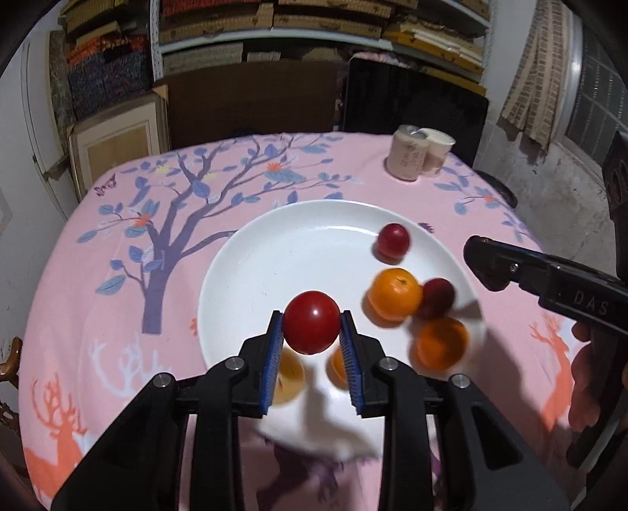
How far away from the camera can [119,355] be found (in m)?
0.16

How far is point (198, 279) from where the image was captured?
0.746ft

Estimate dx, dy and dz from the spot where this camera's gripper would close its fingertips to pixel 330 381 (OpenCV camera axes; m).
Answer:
(0.016, 0.061, 0.041)

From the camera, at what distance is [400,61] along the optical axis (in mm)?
945

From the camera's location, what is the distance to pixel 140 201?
1.005ft

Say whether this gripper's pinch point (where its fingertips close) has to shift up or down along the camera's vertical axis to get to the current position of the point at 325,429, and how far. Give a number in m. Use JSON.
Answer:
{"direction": "down", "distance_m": 0.086}

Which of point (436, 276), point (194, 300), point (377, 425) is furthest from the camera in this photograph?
point (436, 276)

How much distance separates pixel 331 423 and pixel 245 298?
5.03 inches

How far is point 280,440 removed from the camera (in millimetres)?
116

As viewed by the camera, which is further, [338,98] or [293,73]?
[338,98]

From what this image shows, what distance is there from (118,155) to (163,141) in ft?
0.88

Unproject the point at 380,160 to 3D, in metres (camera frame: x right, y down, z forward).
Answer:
(0.138, -0.192, 0.431)

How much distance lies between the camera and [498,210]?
355 millimetres

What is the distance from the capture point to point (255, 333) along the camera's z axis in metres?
0.19

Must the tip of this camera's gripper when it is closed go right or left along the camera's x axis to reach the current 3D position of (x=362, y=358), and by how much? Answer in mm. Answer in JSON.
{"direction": "right", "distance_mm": 19}

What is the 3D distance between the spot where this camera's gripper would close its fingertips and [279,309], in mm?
87

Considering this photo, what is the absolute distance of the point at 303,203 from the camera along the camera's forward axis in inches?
10.52

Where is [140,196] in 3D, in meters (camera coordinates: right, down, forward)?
(-0.278, -0.102, 0.315)

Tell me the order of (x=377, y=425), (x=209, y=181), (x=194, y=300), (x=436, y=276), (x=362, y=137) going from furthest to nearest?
(x=362, y=137), (x=209, y=181), (x=436, y=276), (x=194, y=300), (x=377, y=425)

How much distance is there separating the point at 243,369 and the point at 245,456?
0.13 metres

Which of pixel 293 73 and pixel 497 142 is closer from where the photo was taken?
pixel 293 73

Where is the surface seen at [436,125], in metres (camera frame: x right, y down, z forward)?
(0.735, -0.773, 1.108)

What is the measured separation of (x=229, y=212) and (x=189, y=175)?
13.9 centimetres

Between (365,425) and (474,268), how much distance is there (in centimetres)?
13.5

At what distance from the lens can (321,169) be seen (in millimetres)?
385

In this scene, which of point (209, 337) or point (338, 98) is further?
point (338, 98)

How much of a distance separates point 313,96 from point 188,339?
118.7cm
